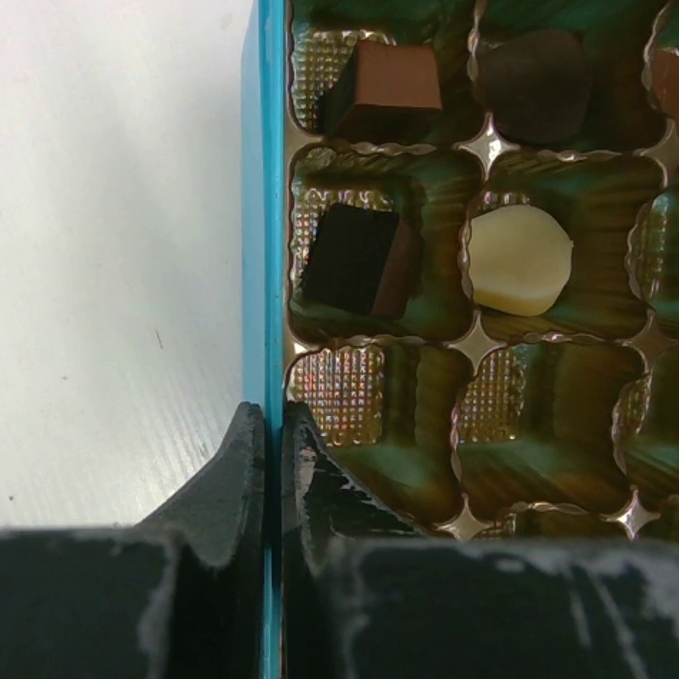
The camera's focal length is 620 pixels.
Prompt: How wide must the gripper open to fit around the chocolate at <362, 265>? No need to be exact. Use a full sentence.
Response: In reality, the chocolate at <362, 265> is 4 cm wide.

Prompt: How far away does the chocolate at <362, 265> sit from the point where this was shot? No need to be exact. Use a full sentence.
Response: The chocolate at <362, 265> sits 20 cm from the camera.

